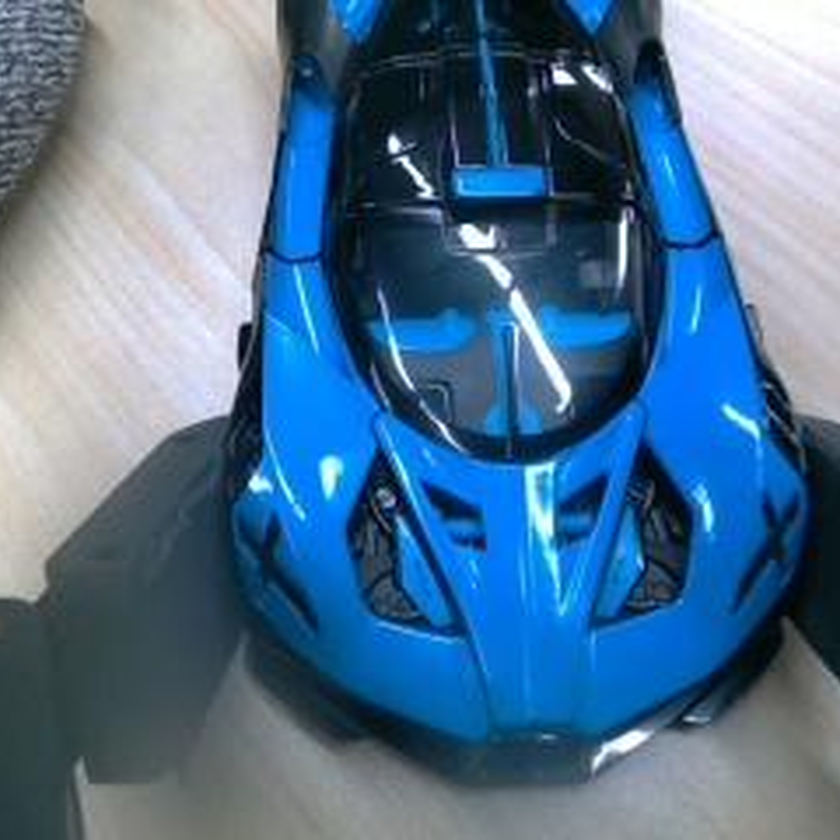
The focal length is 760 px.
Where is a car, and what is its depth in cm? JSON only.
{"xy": [512, 456], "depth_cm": 7.8}
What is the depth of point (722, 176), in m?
0.143
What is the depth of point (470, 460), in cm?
7.7
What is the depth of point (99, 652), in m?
0.062
